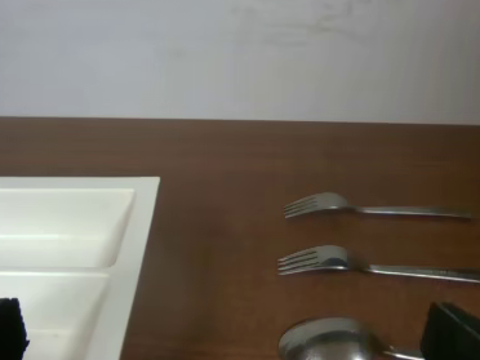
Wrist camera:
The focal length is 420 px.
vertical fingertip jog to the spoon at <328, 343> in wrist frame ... Down: 0.157 metres
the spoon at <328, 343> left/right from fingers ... Right: 0.074 metres
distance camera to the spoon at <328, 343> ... 0.285 metres
